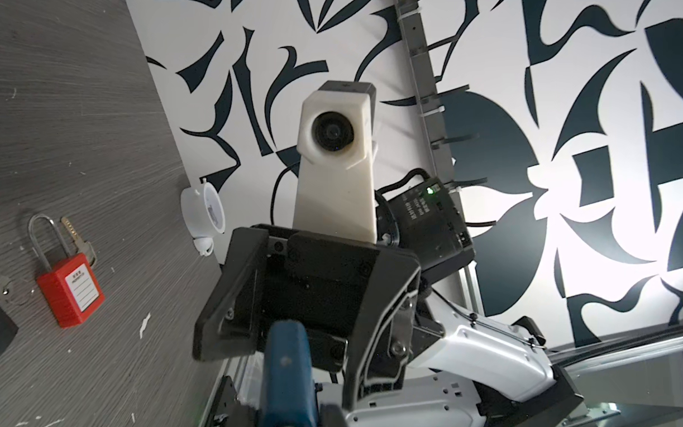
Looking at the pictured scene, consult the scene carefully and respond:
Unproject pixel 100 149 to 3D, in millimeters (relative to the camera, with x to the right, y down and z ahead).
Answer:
(-276, -69, 390)

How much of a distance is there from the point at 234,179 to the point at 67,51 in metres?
0.362

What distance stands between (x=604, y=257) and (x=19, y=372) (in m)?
0.912

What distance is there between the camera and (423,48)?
656 mm

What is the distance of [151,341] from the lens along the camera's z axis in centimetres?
39.6

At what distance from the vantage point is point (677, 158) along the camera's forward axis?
2.509ft

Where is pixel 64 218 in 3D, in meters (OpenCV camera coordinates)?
(-0.253, 0.004, 0.306)

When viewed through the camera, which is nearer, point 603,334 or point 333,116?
point 333,116

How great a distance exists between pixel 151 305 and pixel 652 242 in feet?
2.897

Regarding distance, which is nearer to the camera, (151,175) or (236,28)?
(151,175)

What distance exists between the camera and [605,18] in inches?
27.58

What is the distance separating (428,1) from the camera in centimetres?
66.8

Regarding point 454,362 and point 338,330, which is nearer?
point 338,330

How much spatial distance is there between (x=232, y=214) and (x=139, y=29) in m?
0.359

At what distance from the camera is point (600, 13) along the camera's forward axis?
2.290 ft

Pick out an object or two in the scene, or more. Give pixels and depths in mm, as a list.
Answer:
- blue padlock (288, 376): 83 mm

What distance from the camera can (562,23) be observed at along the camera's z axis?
0.696 metres

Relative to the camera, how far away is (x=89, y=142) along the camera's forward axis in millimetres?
373
